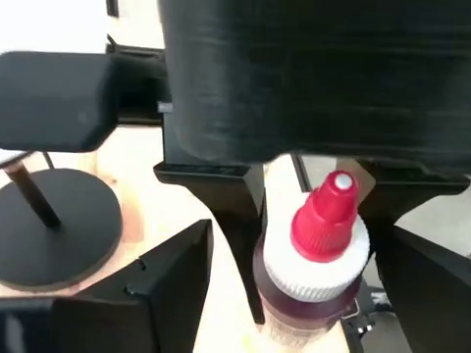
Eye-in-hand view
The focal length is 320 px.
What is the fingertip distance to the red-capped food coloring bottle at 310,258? Approx. 3.3cm.
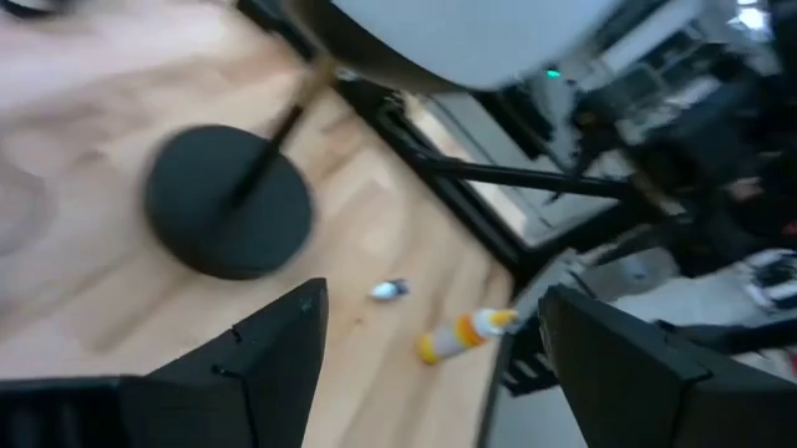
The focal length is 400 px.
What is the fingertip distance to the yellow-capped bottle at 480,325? Approx. 29.9cm.
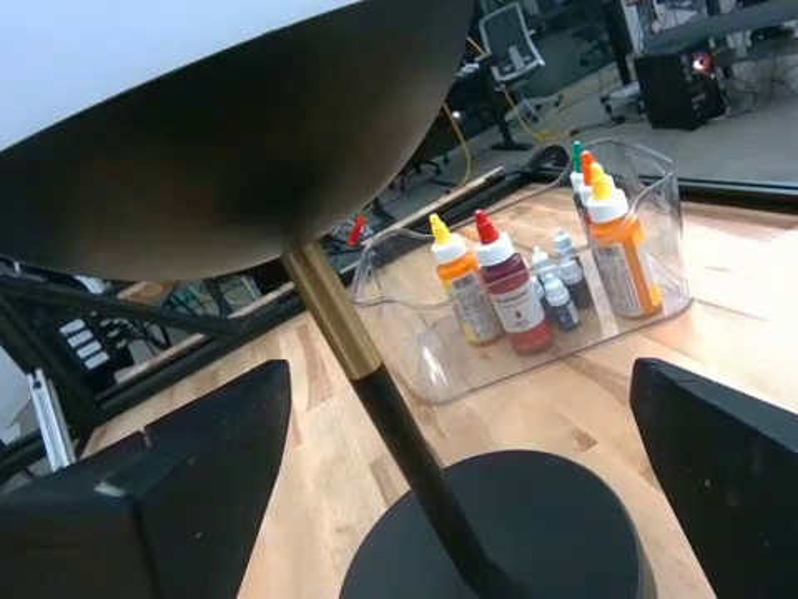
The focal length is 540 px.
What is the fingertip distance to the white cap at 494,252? Approx. 30.4cm.
